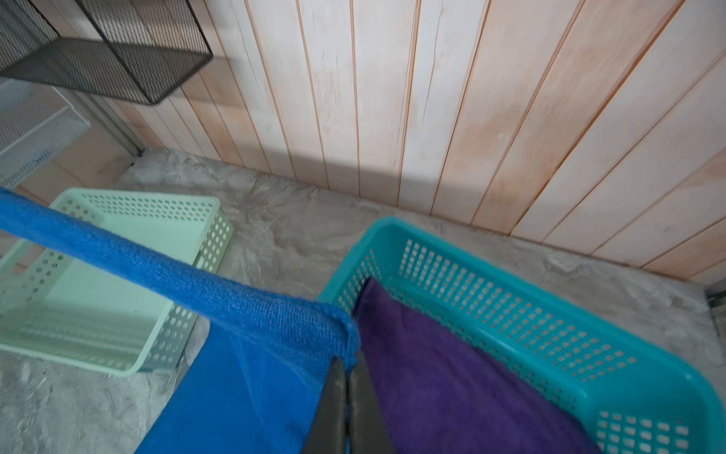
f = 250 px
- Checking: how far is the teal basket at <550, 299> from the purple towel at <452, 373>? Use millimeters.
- 132 mm
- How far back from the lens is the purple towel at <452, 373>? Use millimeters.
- 290 mm
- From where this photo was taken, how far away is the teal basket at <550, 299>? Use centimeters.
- 27 cm
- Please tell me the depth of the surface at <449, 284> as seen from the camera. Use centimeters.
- 35 cm
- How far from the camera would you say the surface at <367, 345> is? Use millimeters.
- 325 mm
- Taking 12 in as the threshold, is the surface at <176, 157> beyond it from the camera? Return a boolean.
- true
